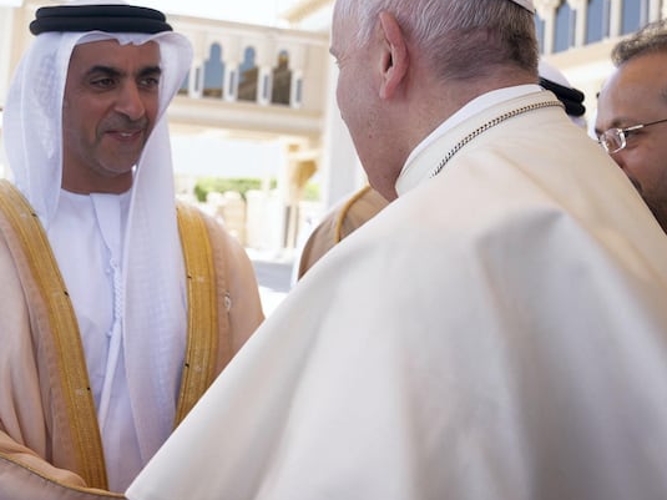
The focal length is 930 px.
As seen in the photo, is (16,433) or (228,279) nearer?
(16,433)

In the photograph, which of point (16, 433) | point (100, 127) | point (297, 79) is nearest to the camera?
point (16, 433)

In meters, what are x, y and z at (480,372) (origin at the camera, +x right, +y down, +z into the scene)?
(0.13, 0.11, 0.86)

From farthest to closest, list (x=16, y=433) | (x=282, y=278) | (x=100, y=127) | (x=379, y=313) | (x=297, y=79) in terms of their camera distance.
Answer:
(x=297, y=79), (x=282, y=278), (x=100, y=127), (x=16, y=433), (x=379, y=313)

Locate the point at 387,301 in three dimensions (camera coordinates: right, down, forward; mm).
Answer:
(50, 48, 873)

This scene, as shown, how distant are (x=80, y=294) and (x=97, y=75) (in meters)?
0.51

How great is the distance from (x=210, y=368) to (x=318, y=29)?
2317 cm

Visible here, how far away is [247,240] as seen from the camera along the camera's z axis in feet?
91.2

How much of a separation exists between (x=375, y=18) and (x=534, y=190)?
33 cm

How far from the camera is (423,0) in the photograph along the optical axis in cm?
112

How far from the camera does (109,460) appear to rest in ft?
5.97

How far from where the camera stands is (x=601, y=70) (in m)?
11.8

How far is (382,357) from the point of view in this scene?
847mm

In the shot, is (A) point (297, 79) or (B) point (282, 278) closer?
(B) point (282, 278)

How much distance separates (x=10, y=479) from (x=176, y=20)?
20492 millimetres

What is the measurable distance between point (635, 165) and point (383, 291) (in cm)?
99

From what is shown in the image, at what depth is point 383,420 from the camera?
2.71 feet

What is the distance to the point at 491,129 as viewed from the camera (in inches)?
42.1

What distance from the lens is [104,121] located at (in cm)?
202

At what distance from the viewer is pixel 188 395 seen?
1891mm

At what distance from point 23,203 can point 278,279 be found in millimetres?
15244

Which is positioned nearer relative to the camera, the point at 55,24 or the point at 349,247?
the point at 349,247

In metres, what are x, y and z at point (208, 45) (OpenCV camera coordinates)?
(-2.91, -4.77, 21.50)
